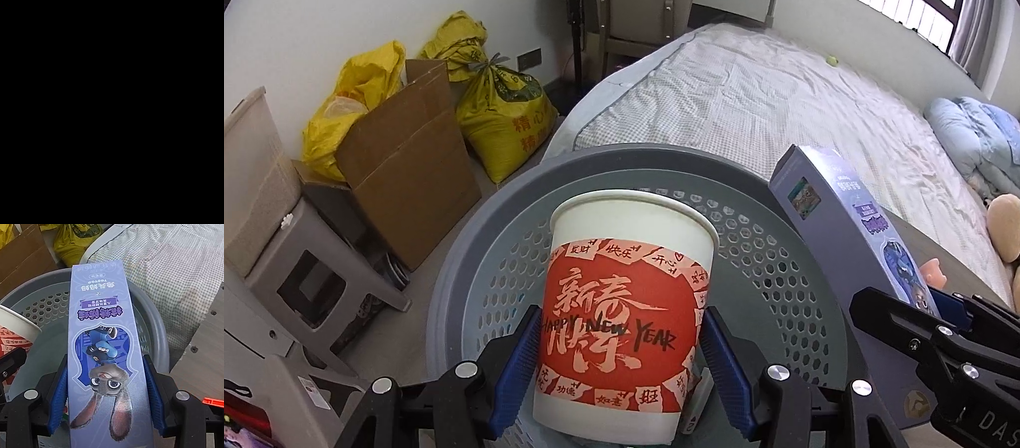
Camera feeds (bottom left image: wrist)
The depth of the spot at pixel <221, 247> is 381mm.
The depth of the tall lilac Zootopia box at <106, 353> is 106mm.
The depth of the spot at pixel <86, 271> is 140mm.
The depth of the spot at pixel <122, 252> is 446mm.
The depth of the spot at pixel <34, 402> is 72mm.
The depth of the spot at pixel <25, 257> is 814mm.
